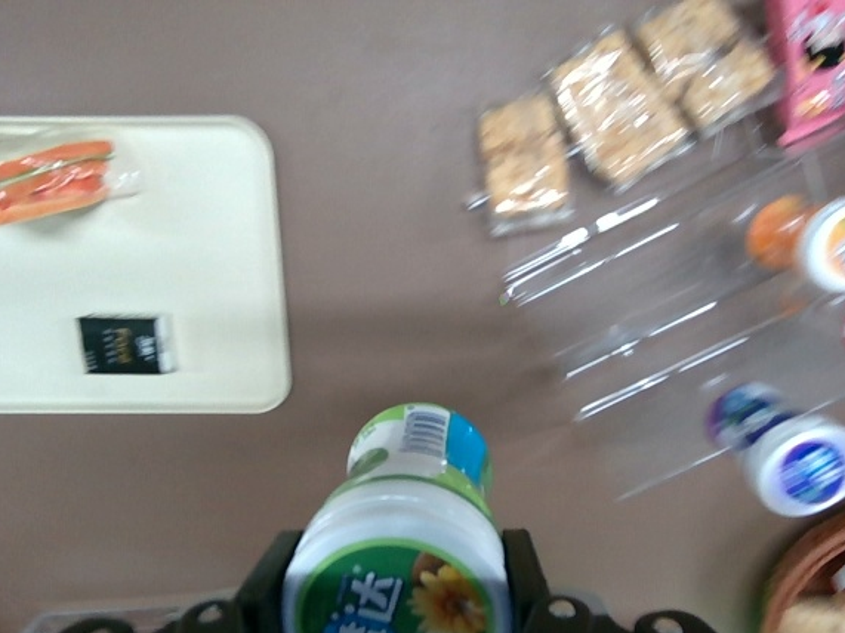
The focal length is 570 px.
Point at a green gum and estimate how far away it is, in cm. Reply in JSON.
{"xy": [400, 577], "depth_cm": 12.5}
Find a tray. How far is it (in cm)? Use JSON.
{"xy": [185, 250], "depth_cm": 51.4}
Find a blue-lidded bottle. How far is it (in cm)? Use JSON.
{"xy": [798, 462], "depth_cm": 32.1}
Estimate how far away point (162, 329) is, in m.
0.521
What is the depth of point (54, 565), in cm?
61.0
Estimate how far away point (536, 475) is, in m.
0.581
